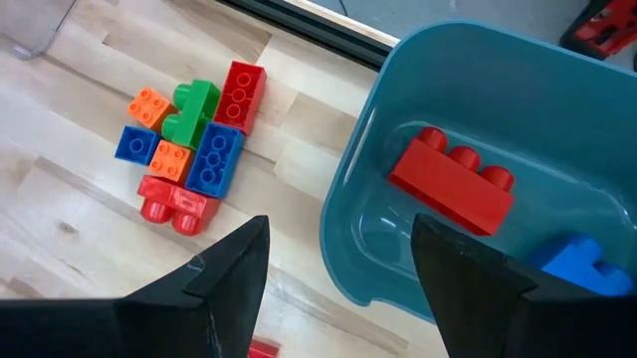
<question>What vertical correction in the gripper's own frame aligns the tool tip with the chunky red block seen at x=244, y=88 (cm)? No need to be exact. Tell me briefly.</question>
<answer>Move 3 cm up.</answer>
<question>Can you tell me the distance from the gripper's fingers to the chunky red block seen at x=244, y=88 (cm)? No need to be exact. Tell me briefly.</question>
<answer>23 cm.</answer>
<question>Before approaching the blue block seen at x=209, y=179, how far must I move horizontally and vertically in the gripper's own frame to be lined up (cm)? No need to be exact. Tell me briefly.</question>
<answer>The gripper should go 11 cm left and 5 cm down.</answer>
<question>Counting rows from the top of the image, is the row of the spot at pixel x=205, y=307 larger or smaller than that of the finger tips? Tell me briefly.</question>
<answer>The row number is larger for the spot at pixel x=205, y=307.</answer>
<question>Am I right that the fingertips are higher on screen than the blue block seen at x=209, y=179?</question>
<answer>No.</answer>
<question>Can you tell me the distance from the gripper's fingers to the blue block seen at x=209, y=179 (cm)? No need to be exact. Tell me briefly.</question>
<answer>22 cm.</answer>
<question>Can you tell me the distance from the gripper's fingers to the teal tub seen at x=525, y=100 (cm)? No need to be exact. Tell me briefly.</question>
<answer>21 cm.</answer>
